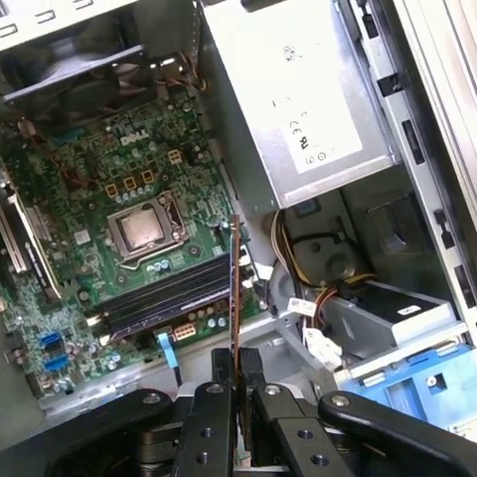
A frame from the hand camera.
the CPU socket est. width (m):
0.068
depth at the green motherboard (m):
0.368
